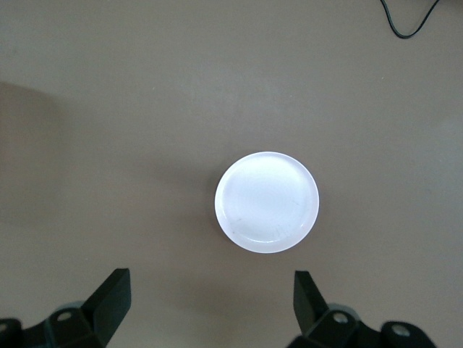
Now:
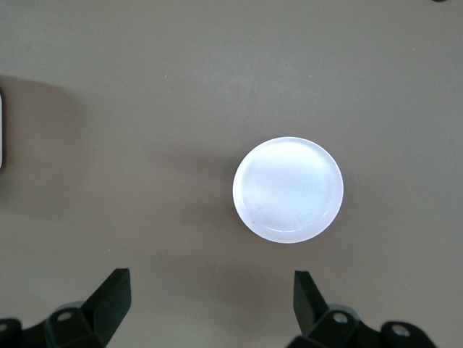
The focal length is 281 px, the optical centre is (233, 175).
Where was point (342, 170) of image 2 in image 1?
[318, 184]
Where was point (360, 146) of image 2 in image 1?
[335, 163]
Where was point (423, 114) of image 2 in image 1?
[390, 135]
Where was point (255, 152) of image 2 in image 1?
[237, 165]
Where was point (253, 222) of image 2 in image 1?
[233, 232]
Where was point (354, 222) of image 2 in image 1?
[328, 233]
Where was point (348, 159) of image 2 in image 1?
[323, 175]
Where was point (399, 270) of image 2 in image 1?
[369, 280]
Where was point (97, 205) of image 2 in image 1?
[76, 213]
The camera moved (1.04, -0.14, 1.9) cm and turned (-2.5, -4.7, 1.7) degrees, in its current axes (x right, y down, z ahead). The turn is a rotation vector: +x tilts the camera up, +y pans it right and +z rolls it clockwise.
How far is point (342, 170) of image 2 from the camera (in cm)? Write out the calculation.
Match in image 1: (318, 184)
Lens distortion: small
With the camera's turn undone = (318, 184) rotated by (2.5, 4.7, -1.7) degrees = (344, 169)
Parallax in x = 344 - 342 = 2 px, too small to triangulate
Depth: about 47.6 cm
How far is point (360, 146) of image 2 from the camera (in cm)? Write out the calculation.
Match in image 1: (335, 163)
Lens distortion: small
With the camera's turn undone = (335, 163) rotated by (2.5, 4.7, -1.7) degrees = (362, 147)
Parallax in x = 362 - 360 = 2 px, too small to triangulate
Depth: about 46.6 cm
